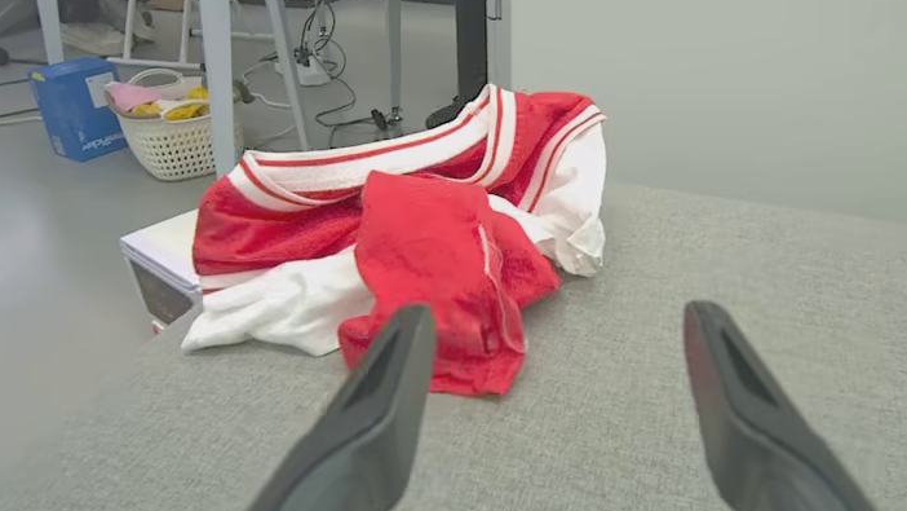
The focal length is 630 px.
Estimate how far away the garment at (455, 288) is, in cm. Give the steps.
Real span: about 7.9 cm
Edge pixels: (359, 272), (532, 301)
Apparent span = sqrt((532 - 359)^2 + (301 - 272)^2) = 175 px
Distance = focal length * real span / apparent span = 630 * 7.9 / 175 = 28.4 cm
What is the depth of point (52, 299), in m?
0.91
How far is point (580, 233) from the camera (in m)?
0.30
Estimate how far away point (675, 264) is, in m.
0.36
